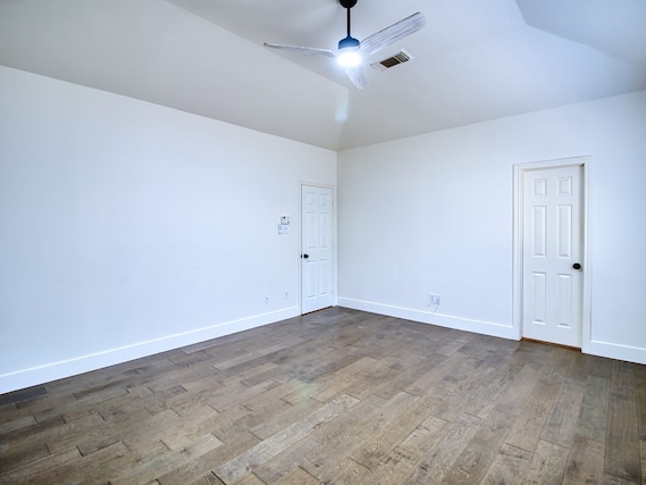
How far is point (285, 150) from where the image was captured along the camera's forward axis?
517cm

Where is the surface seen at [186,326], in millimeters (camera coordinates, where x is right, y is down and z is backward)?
(-1632, 1007, -4048)

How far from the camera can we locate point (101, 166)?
3.35 meters

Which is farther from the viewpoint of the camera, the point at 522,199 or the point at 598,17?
the point at 522,199

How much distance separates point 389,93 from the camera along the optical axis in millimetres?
4176

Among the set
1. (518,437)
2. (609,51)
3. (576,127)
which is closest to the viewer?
(518,437)

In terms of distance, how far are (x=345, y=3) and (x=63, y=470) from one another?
3.66 metres

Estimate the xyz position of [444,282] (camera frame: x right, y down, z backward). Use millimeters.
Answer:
(1710, 562, -4796)

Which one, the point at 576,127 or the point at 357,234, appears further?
the point at 357,234

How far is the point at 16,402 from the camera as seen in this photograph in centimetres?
273

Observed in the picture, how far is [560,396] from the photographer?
2.82 m

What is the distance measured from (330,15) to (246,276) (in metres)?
3.21

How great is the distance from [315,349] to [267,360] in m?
0.60

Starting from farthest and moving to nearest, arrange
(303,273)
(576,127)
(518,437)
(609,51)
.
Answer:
1. (303,273)
2. (576,127)
3. (609,51)
4. (518,437)

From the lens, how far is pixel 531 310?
4221 millimetres

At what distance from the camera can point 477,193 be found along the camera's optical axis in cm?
446

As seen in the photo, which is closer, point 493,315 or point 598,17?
point 598,17

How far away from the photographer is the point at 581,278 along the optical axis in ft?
12.6

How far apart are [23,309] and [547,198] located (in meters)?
5.51

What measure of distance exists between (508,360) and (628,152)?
2443mm

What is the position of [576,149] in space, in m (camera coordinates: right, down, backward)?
(2.78, -1.02, -3.75)

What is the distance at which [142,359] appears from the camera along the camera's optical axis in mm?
3606

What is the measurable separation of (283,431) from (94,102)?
344 centimetres
